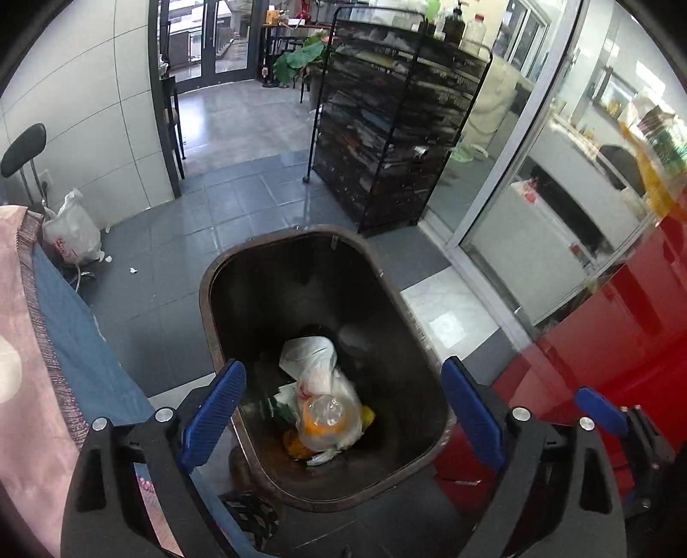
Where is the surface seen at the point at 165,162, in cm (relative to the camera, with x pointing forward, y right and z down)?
(86.4, -78.7, -55.7)

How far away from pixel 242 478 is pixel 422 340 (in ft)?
1.881

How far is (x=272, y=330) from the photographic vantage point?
0.479 metres

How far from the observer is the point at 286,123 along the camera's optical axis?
1.937 metres

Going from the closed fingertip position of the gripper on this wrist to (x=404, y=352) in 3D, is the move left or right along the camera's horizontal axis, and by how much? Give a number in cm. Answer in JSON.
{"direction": "right", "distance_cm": 7.0}

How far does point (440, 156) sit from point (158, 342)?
1170 millimetres

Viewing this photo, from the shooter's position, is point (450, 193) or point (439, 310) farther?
point (450, 193)

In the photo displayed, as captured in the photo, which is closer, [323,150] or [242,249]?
[242,249]

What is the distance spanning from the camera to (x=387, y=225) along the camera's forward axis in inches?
44.97

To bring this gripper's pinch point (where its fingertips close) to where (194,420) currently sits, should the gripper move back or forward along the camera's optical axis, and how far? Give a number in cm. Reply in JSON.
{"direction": "back", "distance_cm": 6.6}

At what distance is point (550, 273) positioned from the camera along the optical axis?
2.461 feet

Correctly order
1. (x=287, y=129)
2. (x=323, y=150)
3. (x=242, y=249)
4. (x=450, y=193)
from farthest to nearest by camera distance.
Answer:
1. (x=287, y=129)
2. (x=450, y=193)
3. (x=323, y=150)
4. (x=242, y=249)

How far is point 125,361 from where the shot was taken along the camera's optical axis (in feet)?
2.017

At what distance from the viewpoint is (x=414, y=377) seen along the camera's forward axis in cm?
29.3

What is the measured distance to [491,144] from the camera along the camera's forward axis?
74.79 inches

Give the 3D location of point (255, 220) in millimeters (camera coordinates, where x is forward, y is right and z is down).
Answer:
(1035, -374, -283)

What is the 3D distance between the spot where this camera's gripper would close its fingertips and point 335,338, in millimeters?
387

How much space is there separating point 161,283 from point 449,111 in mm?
1164

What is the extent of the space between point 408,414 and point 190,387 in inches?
25.19

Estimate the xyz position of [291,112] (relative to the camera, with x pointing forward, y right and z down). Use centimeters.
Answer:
(211.6, -52.1, -171.7)

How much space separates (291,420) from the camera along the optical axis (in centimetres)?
45.3

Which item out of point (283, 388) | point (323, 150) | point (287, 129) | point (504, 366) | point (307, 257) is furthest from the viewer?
point (287, 129)

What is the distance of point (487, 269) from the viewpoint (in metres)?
1.008

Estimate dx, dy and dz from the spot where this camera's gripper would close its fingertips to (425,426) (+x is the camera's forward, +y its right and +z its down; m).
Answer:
(0.131, 0.092, 0.123)

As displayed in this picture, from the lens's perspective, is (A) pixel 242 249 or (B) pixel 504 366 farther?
(B) pixel 504 366

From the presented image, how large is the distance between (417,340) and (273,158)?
1.404m

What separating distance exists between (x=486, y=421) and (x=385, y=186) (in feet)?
2.953
